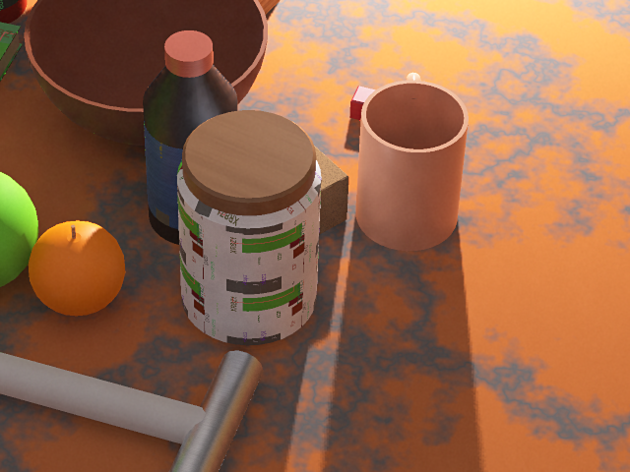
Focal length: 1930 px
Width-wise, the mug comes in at 7 cm.
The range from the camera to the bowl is 141 cm.
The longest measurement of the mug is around 12 cm.
